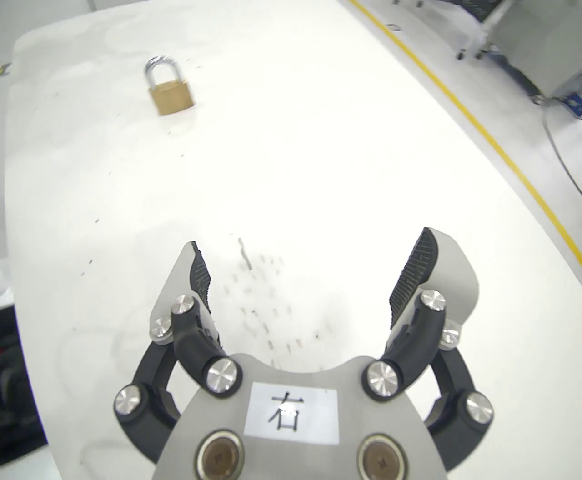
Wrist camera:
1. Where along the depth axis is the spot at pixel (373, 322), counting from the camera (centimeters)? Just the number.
19.8
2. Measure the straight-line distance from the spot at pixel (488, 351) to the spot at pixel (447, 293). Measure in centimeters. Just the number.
21.2
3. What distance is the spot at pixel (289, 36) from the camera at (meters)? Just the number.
0.361
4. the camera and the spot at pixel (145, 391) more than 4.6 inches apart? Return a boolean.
false
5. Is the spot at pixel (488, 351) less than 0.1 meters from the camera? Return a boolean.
false
